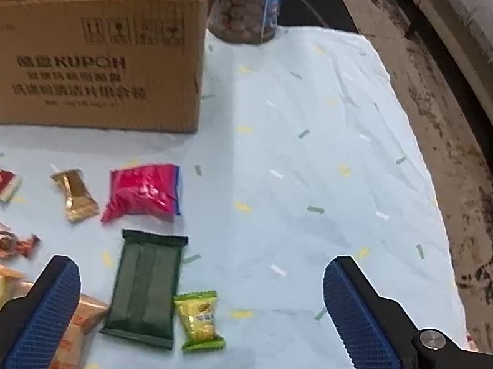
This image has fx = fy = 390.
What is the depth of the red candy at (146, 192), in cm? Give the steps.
Physical size: about 5.6 cm
Edges: (109, 194), (177, 191)
Apparent size = sqrt((177 - 109)^2 + (194 - 191)^2) = 68 px
Distance from the camera = focal length * physical size / apparent size = 390 * 5.6 / 68 = 32.1 cm
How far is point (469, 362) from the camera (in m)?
0.06
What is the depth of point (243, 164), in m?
0.36
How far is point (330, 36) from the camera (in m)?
0.51
